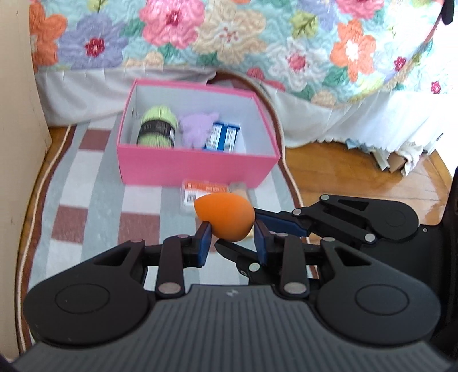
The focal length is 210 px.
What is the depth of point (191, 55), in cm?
43.3
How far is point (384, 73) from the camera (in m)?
0.396
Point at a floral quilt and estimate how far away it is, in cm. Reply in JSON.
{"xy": [329, 53], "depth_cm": 37.0}
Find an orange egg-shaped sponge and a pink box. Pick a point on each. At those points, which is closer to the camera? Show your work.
Orange egg-shaped sponge: pixel (229, 213), depth ≈ 15.6 cm
Pink box: pixel (142, 166), depth ≈ 33.5 cm
Comparison: 15.6 < 33.5
Closer: orange egg-shaped sponge
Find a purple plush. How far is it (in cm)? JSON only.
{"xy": [196, 126], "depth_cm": 46.4}
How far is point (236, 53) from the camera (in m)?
0.418
